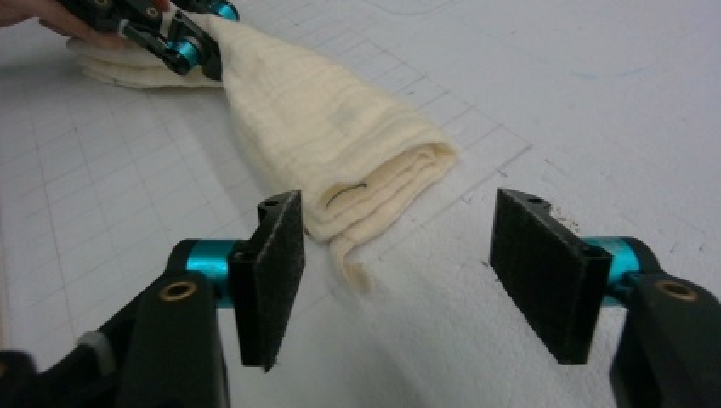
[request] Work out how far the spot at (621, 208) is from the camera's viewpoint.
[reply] 15.4 cm
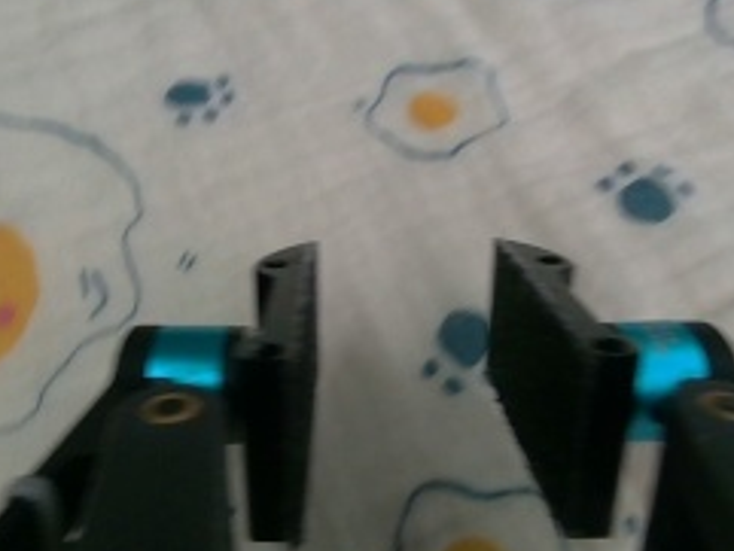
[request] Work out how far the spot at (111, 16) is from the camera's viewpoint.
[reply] 17.0 cm
